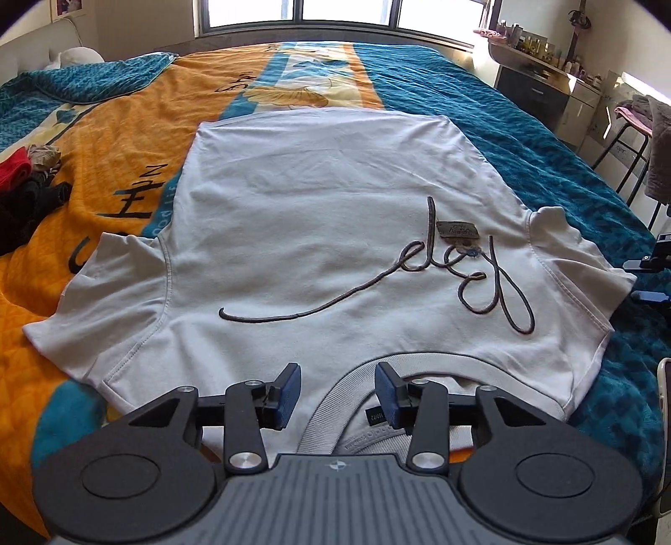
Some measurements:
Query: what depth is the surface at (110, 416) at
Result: About 14.1 cm
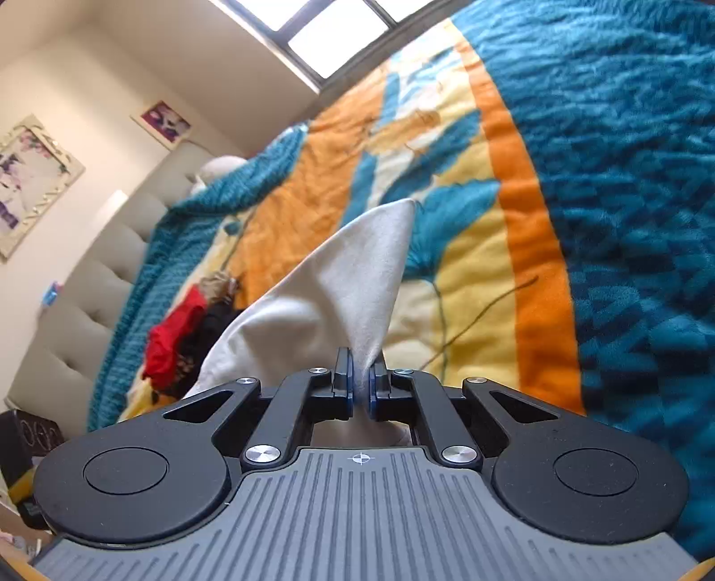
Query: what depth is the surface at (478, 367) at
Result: About 20.1 cm
